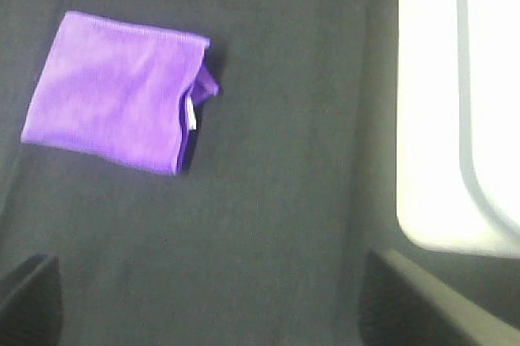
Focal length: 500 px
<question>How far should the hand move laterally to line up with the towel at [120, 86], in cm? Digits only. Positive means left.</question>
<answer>7.9</answer>
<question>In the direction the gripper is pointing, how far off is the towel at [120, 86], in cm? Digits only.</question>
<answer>40.4</answer>
